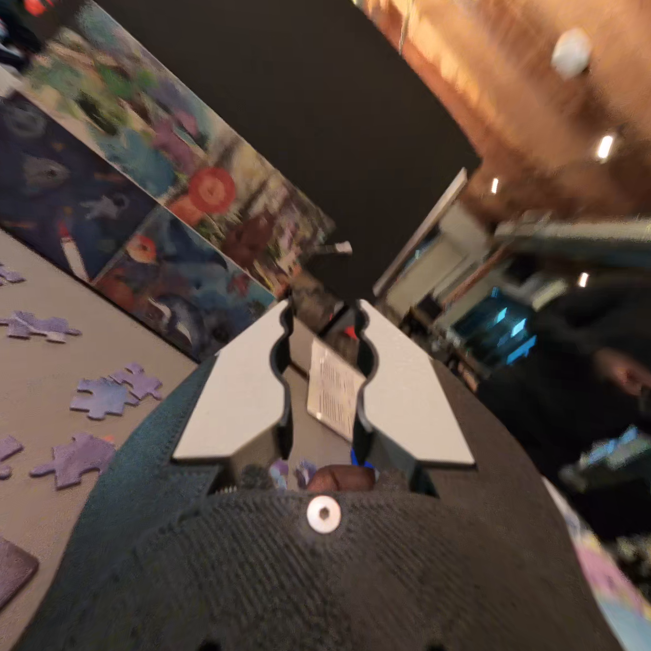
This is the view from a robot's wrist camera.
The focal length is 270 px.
Question: camera to the point at <399, 24> distance pls
In mm, please. Digits only.
Answer: 3589

Question: In terms of distance from the camera, does the point at <451, 185> exceed the point at <598, 344>?
Answer: no

Question: Depth reading at the point at <588, 572> in mm? Digits only.
Answer: 302

Question: So how far is the point at <226, 123> from the point at <399, 24> in mm? Digits only.
Answer: 5108

Question: Compute the depth of the point at <226, 123> in camera coordinates. In mm, please. Digits only.
Answer: 289

Question: Determine whether the point at <376, 382> is positioned at a distance of less than 50 millimeters from the camera.
Answer: no

Question: I want to know how far the point at <161, 83> is from the camera. In mm, please. Digits only.
Answer: 273

